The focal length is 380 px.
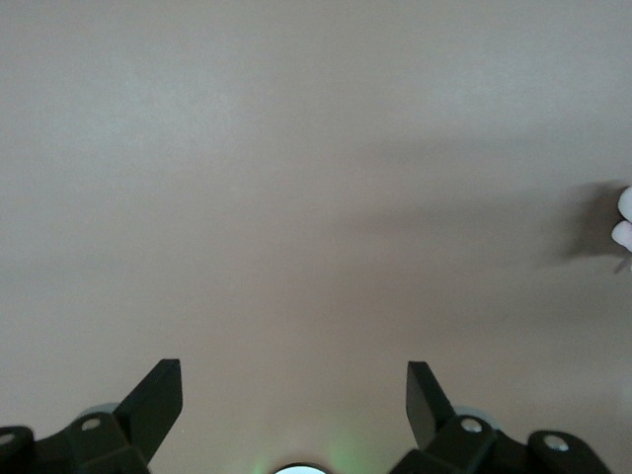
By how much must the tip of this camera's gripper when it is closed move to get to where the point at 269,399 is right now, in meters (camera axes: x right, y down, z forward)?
(-0.076, 0.212, 0.496)

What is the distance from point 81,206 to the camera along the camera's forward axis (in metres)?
0.556

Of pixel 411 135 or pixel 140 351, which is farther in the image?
pixel 140 351

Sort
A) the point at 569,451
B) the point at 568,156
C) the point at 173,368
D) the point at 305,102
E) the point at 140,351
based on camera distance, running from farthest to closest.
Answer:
the point at 140,351
the point at 568,156
the point at 305,102
the point at 173,368
the point at 569,451

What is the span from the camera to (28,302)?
594 mm

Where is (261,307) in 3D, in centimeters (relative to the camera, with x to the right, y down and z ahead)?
(-9.2, 10.6, 61.2)

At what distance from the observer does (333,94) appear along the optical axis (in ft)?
1.738

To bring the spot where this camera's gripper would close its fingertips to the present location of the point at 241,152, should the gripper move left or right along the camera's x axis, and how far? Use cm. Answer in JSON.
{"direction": "left", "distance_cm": 10.0}

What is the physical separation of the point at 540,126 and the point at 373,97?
0.250 meters

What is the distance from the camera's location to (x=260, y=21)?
501 mm

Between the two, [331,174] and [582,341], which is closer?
[331,174]

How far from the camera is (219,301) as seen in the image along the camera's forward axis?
23.87 inches

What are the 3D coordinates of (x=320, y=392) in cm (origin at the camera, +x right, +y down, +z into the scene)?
(0.2, 26.2, 66.1)

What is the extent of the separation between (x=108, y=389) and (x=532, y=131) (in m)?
0.791

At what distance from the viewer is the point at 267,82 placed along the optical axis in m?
0.522

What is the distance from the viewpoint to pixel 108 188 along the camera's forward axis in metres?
0.550

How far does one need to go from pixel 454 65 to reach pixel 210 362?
58.9 cm

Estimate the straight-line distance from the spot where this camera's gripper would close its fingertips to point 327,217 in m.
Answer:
0.425

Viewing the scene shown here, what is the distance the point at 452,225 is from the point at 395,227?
89 millimetres

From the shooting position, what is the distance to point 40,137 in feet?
1.732

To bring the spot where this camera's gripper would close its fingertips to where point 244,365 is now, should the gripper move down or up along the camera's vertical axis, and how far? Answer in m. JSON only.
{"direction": "down", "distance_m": 0.147}

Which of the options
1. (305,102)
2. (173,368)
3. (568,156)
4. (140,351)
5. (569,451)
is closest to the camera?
(569,451)

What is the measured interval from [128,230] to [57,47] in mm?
255

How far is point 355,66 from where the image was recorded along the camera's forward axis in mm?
521

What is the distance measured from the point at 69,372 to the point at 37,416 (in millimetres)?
109

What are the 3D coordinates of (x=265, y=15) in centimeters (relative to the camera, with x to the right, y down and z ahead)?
(-7.1, -29.7, 49.9)
